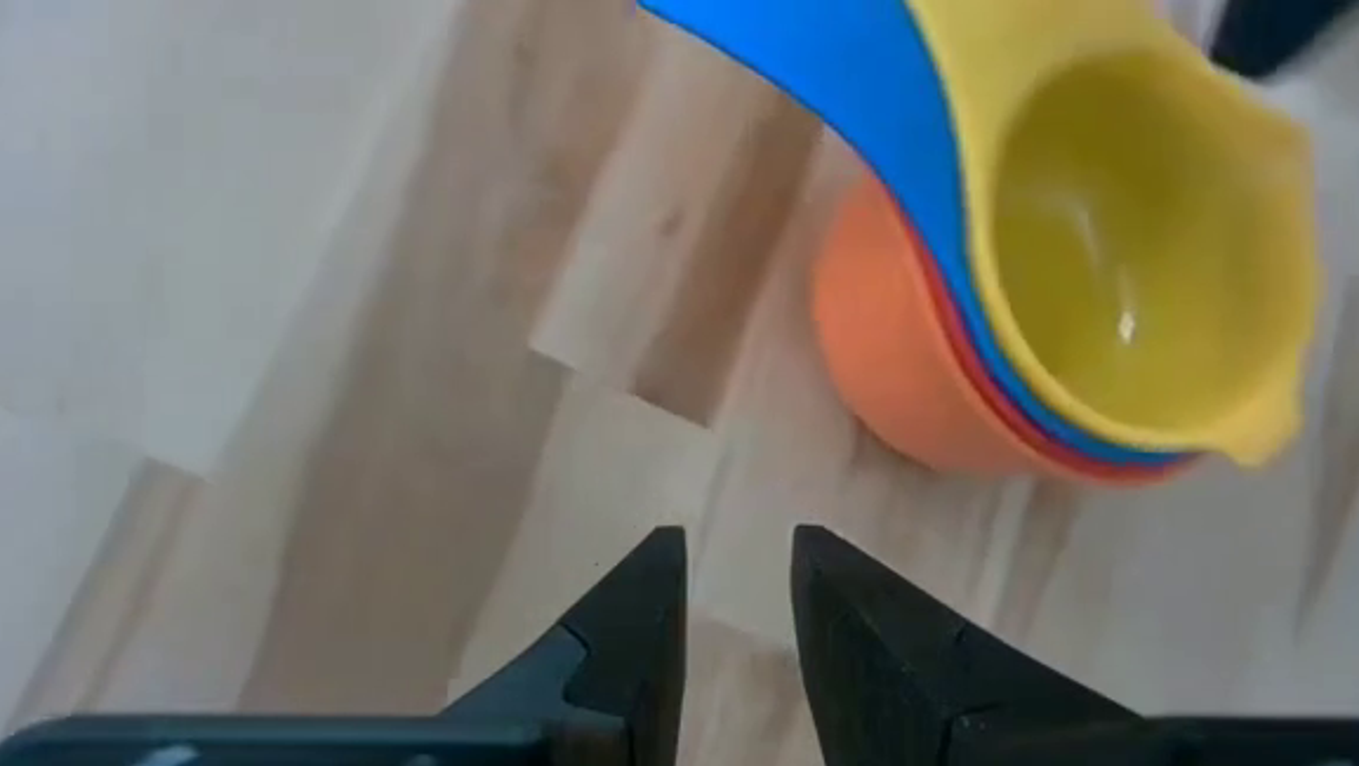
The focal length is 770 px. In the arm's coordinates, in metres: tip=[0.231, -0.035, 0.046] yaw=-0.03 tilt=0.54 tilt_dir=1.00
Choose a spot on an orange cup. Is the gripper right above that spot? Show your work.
Orange cup: pixel (900, 373)
Where the gripper would land: (645, 548)
Gap right in the picture ≈ 0.044 m
Gap up in the picture ≈ 0.034 m
Picture right, in the arm's axes = (cos(yaw), sin(yaw)) = (cos(-0.03), sin(-0.03)) = (1.000, -0.030)
Picture up, in the arm's axes = (-sin(yaw), cos(yaw)) = (0.030, 1.000)
Move = gap right * picture right + gap up * picture up = 0.044 * (1.000, -0.030) + 0.034 * (0.030, 1.000) = (0.045, 0.033) m
Target = tip + move = (0.231, -0.035) + (0.045, 0.033) = (0.276, -0.002) m
Distance to move = sqrt(0.045^2 + 0.033^2) = 0.056 m
Lined up (within 0.02 m)? 0.056 >= 0.02, so no
